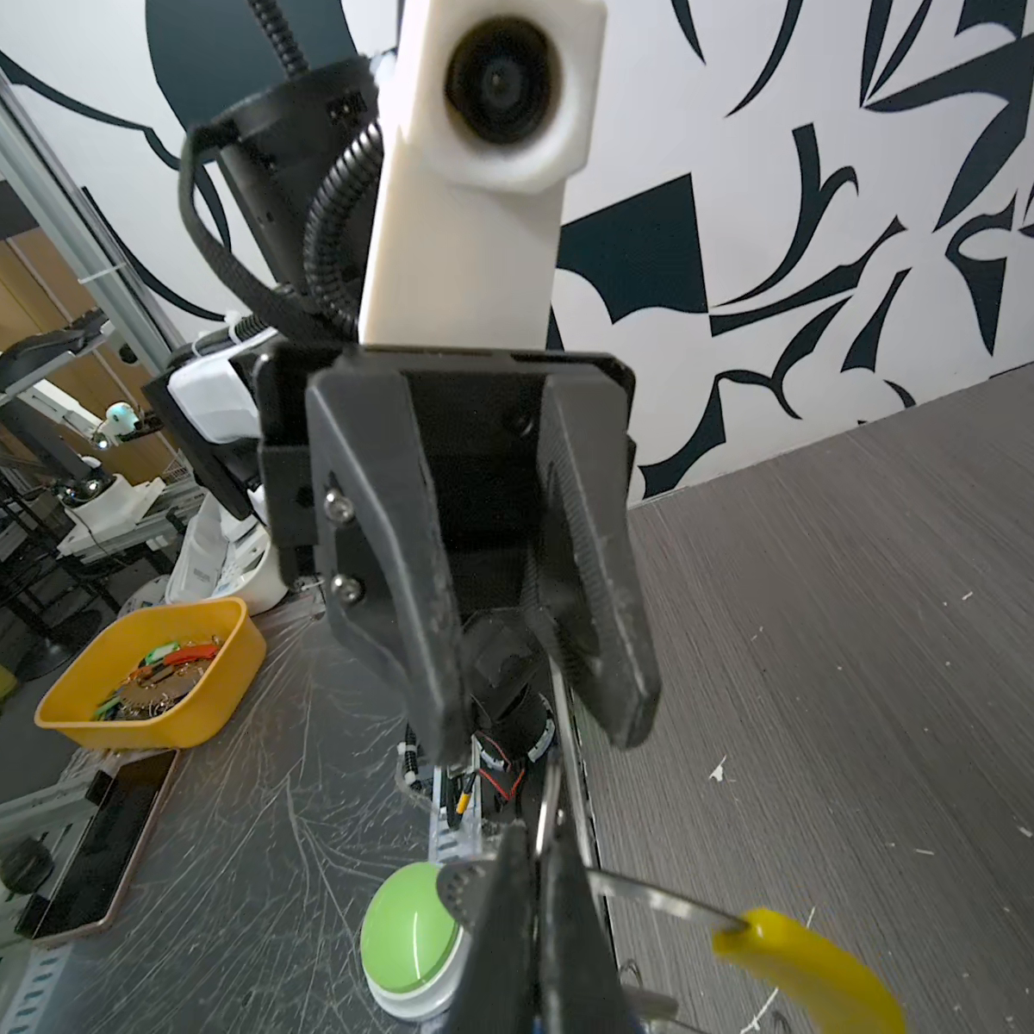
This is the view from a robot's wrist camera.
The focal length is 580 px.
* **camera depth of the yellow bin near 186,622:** 72.3 cm
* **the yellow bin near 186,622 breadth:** 25.5 cm
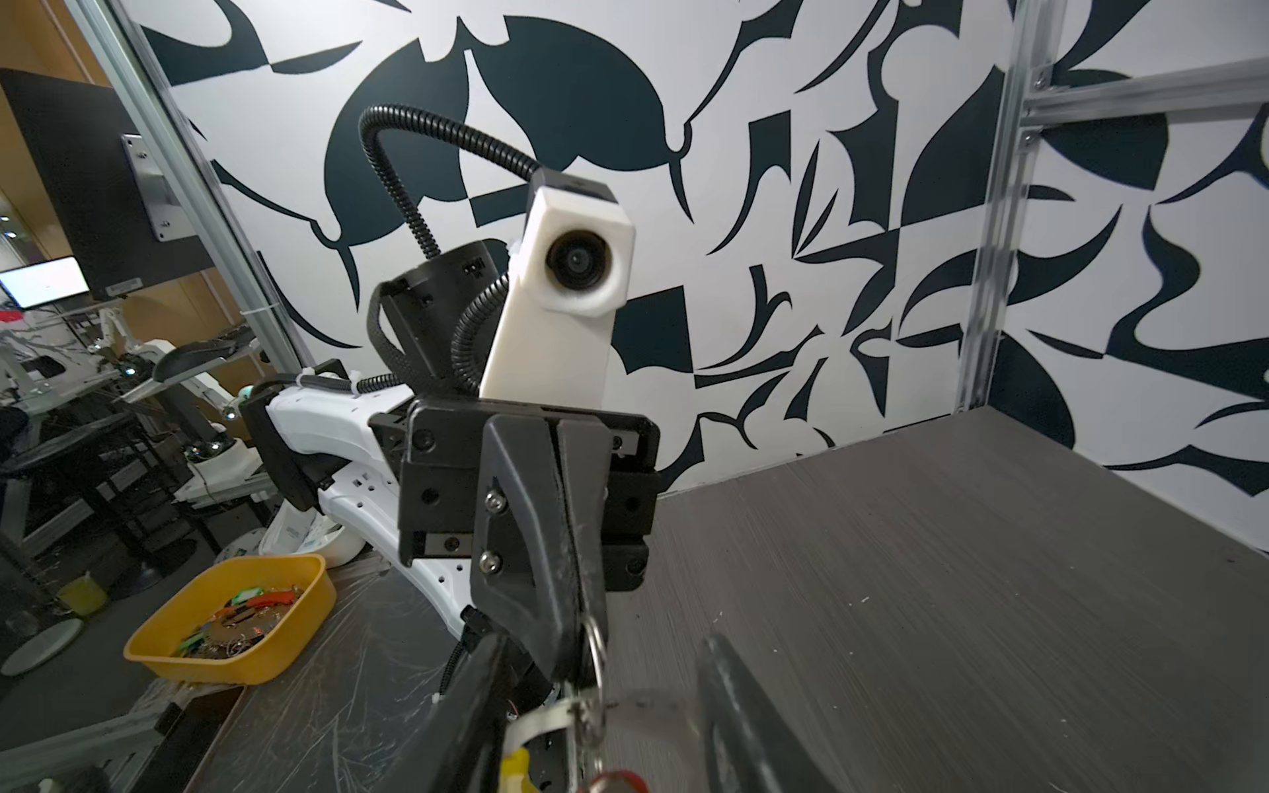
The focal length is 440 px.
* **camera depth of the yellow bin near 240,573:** 69.9 cm
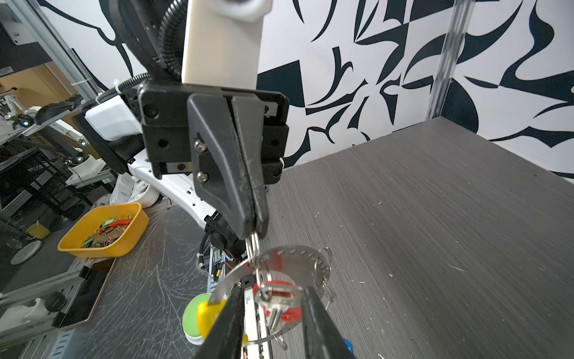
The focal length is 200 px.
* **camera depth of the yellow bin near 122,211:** 68.7 cm
